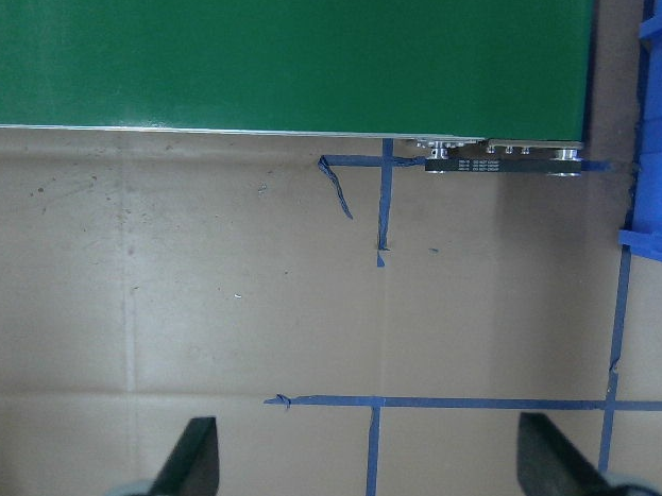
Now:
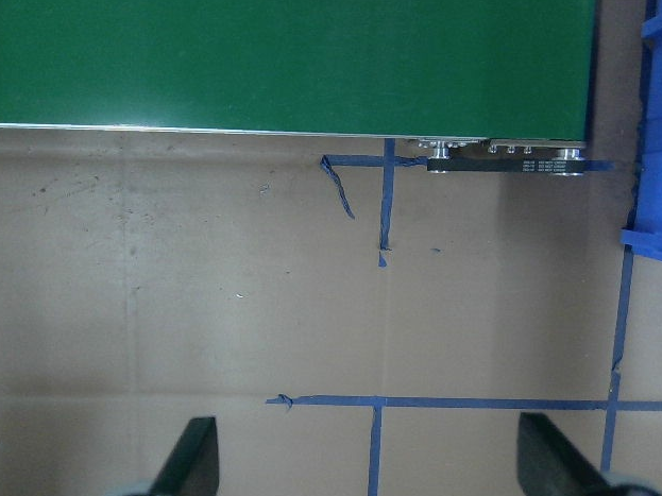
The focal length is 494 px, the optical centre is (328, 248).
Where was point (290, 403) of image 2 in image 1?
[288, 403]
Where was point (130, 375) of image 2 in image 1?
[128, 375]
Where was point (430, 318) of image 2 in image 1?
[428, 318]
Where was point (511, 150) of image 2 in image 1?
[509, 150]
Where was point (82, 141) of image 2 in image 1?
[80, 141]
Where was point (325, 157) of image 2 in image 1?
[323, 157]
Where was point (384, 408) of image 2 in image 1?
[382, 408]
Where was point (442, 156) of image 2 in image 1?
[440, 156]
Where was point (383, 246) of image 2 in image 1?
[381, 247]
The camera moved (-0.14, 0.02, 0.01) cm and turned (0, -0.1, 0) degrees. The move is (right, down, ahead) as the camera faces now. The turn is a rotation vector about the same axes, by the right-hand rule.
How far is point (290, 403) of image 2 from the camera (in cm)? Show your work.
Same point in image 1: (288, 403)
Lens distortion: small
Corrected for the turn = (288, 403) rotated by (0, 0.1, 0) degrees = (289, 403)
Parallax in x = 289 − 290 = -1 px, too small to triangulate
Depth by eye ≈ 49.9 cm
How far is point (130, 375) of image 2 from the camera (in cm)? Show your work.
Same point in image 1: (128, 375)
Lens distortion: small
Corrected for the turn = (128, 375) rotated by (0, 0.1, 0) degrees = (129, 375)
Parallax in x = 129 − 130 = -1 px, too small to triangulate
Depth by eye ≈ 49.5 cm
